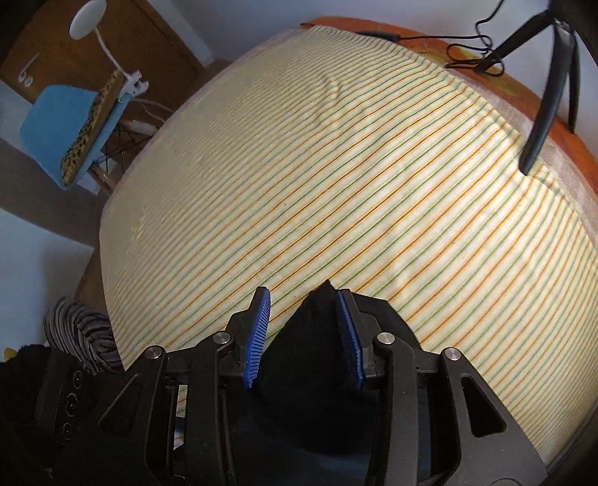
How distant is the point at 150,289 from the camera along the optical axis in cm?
22.4

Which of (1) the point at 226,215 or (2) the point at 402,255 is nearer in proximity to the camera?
(2) the point at 402,255

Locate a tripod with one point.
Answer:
[549,93]

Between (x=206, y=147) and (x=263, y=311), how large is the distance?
0.23m

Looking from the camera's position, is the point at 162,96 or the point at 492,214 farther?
the point at 162,96

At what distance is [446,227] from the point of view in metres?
0.13

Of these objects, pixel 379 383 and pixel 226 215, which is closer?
pixel 379 383

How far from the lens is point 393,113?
0.572 feet

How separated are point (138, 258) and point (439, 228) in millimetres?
332

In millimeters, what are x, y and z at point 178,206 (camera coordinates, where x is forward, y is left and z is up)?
(245, 141, 36)

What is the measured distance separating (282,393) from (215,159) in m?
0.24

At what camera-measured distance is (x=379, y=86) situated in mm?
191

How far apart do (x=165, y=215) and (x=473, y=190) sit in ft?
1.04

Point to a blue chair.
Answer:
(56, 123)

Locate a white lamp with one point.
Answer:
(87, 14)

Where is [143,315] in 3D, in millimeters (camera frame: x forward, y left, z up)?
(215, 182, -92)

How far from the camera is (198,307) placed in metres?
0.19

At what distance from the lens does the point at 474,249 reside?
121 millimetres

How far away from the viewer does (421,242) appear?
0.449ft

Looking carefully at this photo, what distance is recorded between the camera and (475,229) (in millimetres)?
124
